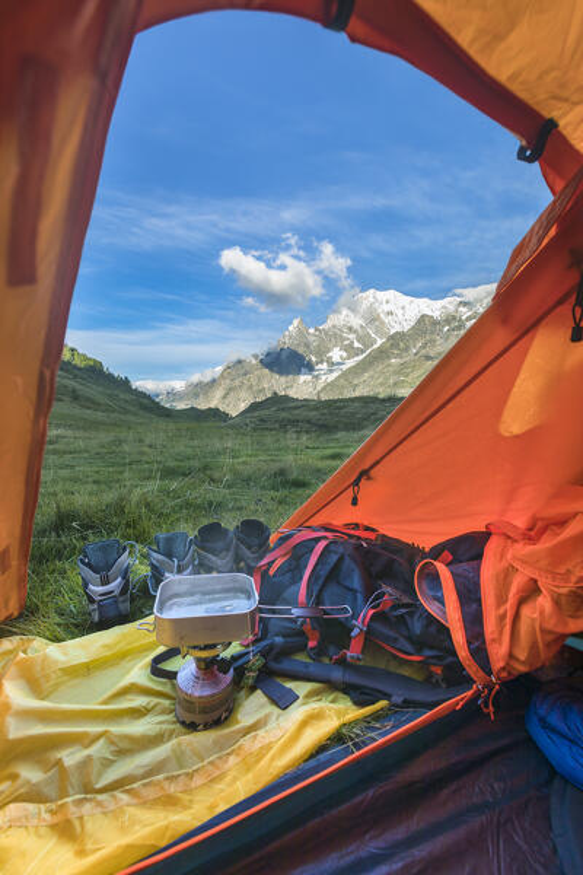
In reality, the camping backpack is 268 mm wide.
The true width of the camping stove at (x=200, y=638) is 176 mm.
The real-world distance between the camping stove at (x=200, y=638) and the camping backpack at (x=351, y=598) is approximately 366 mm.
